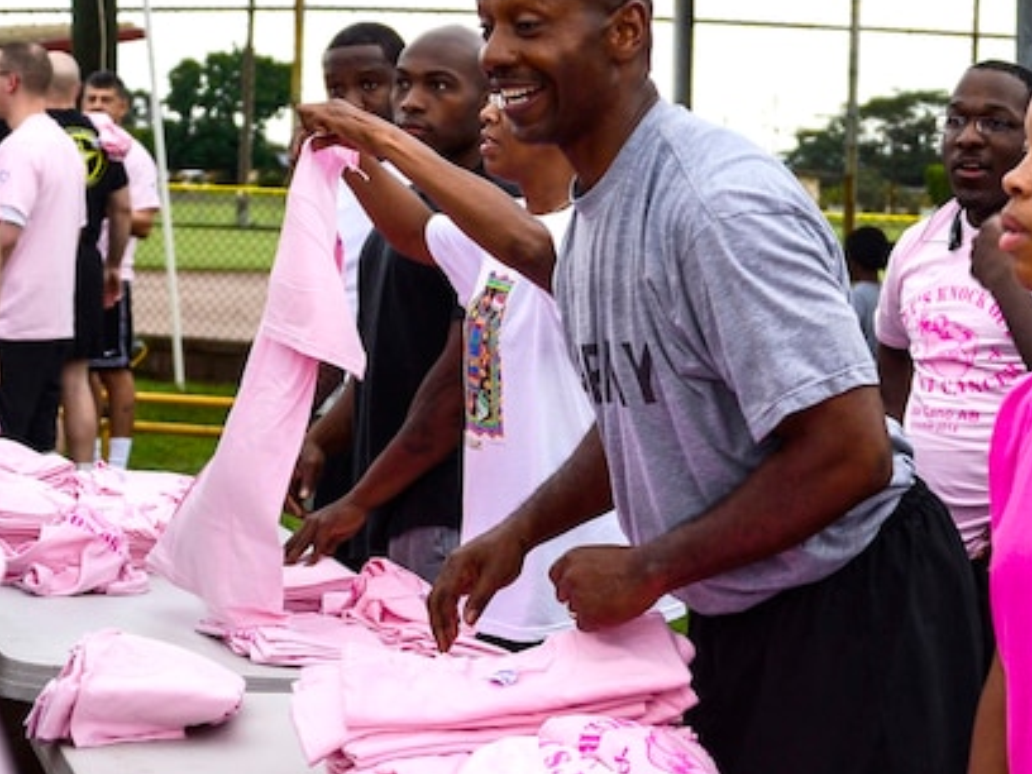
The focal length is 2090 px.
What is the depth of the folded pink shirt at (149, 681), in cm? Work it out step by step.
Edges: (33, 702), (245, 684)
Real size ~ 31.5 cm
Size in the image = sqrt((245 - 33)**2 + (702 - 684)**2) = 213 px
Distance from the camera = focal length * real size / size in the image = 2090 * 31.5 / 213 = 309.1 cm
